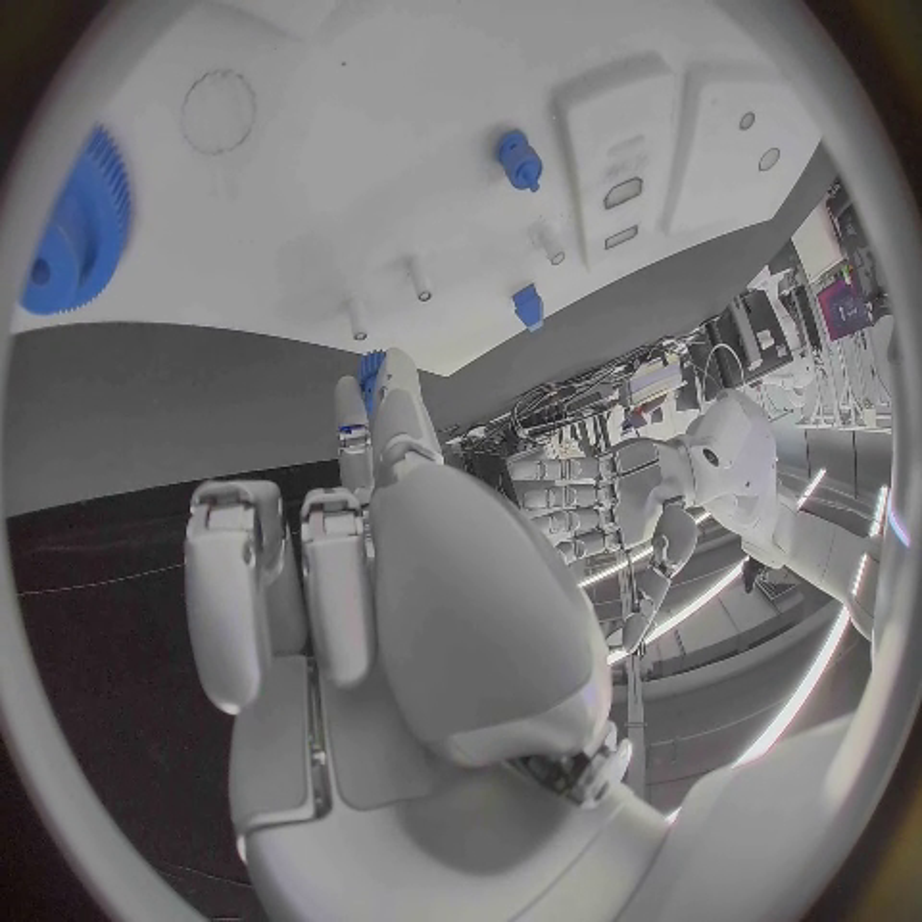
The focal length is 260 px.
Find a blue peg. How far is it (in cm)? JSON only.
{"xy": [529, 306], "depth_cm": 16.6}
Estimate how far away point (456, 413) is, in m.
0.48
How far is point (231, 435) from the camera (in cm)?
19.8
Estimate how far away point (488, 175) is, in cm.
8.2
